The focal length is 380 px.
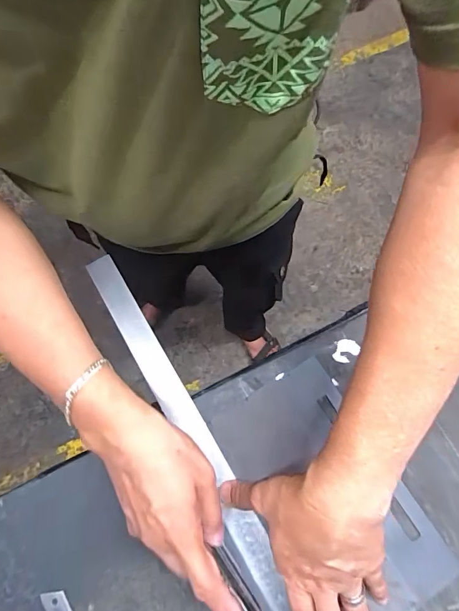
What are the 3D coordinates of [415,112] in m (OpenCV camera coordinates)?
(0.757, -0.789, 1.498)

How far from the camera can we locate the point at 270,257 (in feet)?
2.530

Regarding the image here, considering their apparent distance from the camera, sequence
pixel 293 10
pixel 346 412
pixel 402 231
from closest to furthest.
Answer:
pixel 293 10
pixel 402 231
pixel 346 412

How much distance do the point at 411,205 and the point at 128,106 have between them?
0.592 feet

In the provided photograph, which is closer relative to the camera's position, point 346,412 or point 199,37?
point 199,37

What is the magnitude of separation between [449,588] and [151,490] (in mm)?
284

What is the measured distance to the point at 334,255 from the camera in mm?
1382

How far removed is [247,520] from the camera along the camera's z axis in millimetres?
376

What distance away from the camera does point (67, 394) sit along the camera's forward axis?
0.950ft

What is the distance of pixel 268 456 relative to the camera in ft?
1.264

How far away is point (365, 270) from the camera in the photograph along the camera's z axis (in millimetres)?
1367

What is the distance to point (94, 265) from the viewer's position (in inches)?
17.26

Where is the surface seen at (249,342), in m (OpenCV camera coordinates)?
(0.064, 0.116, 1.256)

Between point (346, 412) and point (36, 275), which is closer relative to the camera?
point (346, 412)

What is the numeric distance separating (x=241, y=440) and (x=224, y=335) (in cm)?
95.0

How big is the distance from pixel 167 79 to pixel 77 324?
20.2 centimetres

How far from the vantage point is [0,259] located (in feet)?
0.942

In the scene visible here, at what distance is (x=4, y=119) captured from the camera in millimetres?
247

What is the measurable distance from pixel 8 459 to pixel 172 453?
3.948 feet

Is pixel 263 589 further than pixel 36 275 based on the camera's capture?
Yes

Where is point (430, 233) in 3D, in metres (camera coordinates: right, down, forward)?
(0.107, -0.039, 0.203)

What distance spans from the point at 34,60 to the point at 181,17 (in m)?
0.099

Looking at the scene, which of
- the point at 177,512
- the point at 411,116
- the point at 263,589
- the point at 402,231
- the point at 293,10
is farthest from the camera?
the point at 411,116
